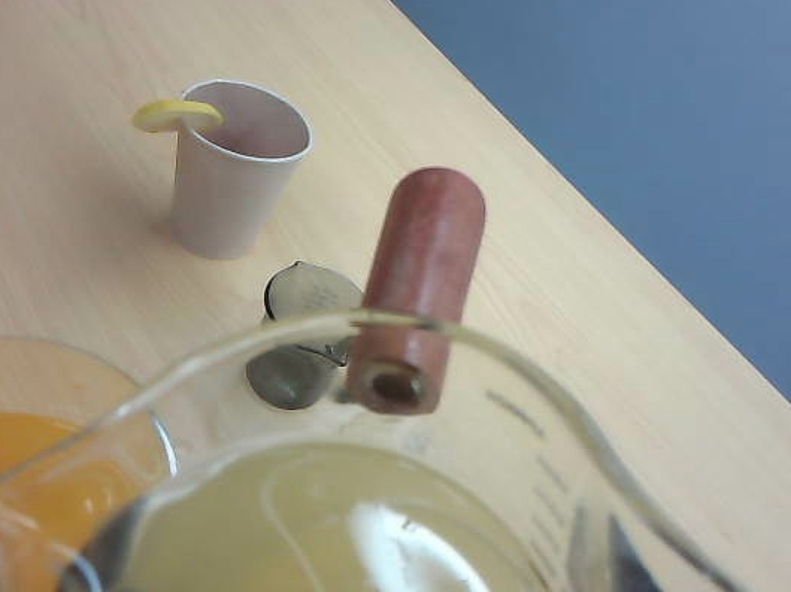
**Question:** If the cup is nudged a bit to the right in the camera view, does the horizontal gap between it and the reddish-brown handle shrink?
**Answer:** Yes.

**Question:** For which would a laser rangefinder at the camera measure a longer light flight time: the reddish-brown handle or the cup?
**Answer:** The cup.

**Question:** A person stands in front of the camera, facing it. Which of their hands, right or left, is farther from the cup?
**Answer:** Left.

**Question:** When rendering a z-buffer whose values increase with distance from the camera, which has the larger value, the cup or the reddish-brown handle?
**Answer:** The cup.

